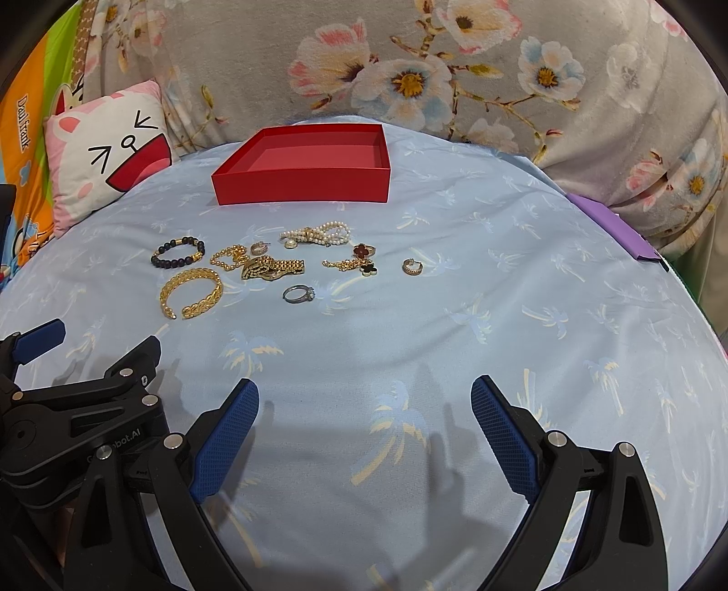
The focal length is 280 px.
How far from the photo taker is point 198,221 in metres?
0.309

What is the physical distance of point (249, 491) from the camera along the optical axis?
106mm

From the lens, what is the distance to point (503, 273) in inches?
9.79

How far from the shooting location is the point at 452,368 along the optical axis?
0.549ft

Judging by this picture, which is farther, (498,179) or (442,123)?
(442,123)

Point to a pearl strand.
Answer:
(317, 234)

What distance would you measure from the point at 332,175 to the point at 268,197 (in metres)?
0.093

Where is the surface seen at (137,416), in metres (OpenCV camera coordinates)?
(-0.083, 0.041, 0.071)

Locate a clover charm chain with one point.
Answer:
(357,262)

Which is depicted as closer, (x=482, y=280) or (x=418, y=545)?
(x=418, y=545)

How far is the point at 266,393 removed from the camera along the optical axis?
14.9cm

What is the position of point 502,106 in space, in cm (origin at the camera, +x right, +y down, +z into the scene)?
(29.7, -43.4, 44.8)

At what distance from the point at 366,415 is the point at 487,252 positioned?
0.218 meters

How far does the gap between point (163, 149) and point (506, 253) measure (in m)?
0.743

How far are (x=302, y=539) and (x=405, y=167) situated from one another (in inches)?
20.00

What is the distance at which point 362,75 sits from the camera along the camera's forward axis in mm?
448

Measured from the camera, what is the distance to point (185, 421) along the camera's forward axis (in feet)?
0.418

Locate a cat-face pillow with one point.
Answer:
(109,155)

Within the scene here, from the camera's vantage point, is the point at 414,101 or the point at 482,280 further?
the point at 414,101

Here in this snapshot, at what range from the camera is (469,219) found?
13.05 inches

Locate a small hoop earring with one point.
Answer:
[412, 267]
